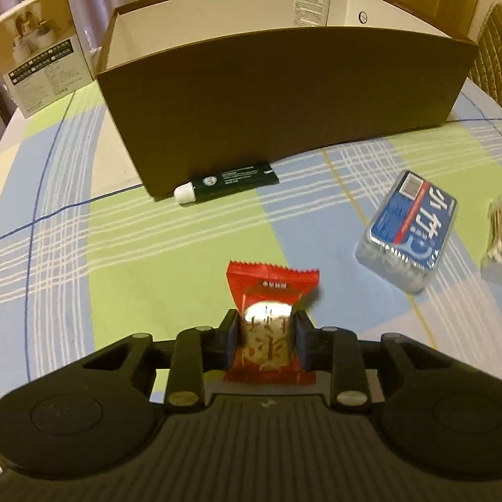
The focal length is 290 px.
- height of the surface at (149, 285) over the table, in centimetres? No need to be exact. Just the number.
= 0
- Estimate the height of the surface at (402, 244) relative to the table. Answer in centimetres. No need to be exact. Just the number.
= 3
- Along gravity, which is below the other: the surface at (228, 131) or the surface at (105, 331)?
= surface at (105, 331)
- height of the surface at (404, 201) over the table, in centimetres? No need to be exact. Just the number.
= 3
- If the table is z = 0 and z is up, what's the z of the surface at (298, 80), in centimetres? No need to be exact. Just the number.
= 8
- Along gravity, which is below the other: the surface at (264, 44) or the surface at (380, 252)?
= surface at (380, 252)
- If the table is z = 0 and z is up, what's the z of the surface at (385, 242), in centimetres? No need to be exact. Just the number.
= 3
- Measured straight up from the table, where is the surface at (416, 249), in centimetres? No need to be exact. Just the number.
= 3
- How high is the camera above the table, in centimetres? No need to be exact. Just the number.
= 18
